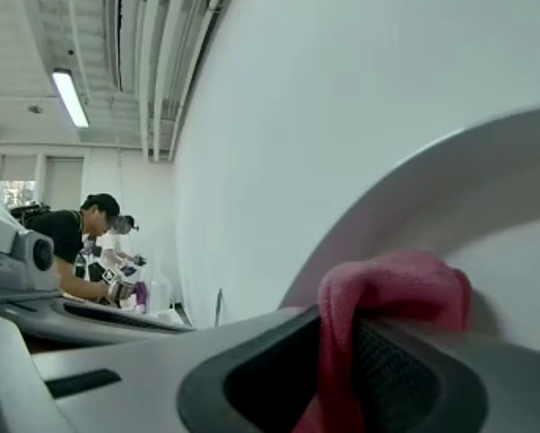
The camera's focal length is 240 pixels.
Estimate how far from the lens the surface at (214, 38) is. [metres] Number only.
1.50
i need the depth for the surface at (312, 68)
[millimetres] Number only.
443
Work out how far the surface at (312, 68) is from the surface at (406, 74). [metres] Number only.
0.25
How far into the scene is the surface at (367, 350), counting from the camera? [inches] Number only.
3
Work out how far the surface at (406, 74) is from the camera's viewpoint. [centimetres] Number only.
25
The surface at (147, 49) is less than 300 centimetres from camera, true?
yes
